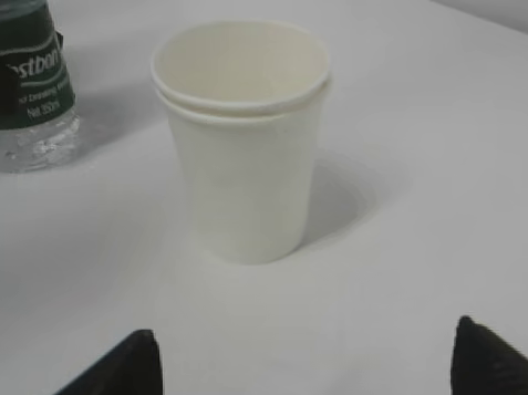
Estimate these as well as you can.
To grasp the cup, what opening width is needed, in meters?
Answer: 0.058 m
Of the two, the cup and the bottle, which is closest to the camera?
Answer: the cup
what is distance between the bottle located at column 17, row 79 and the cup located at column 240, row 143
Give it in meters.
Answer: 0.141 m
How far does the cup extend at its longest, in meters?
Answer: 0.105 m
